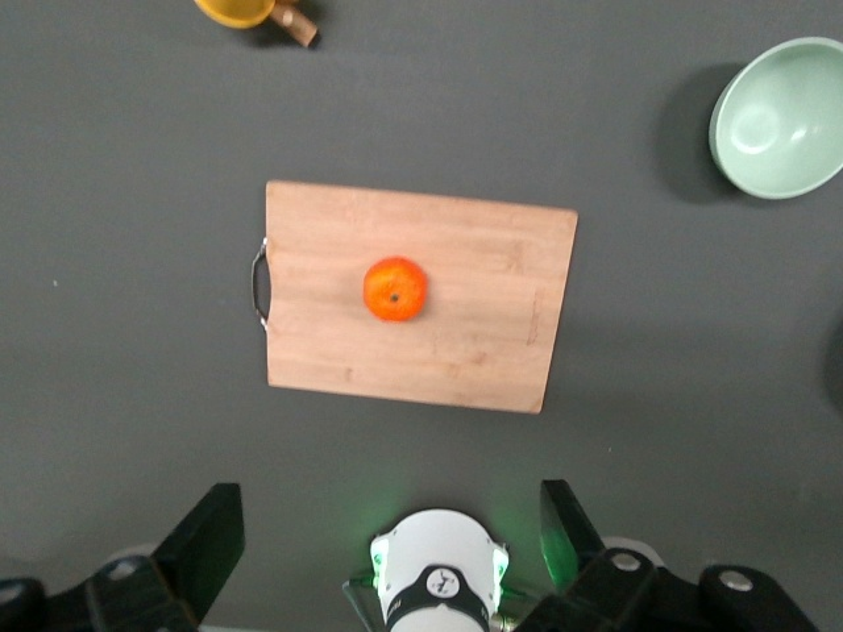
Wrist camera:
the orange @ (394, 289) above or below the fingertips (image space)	Above.
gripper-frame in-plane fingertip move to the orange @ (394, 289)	Left 21 millimeters; up 64 millimeters.
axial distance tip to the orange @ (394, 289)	354 millimeters.
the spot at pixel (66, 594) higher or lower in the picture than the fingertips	Lower.
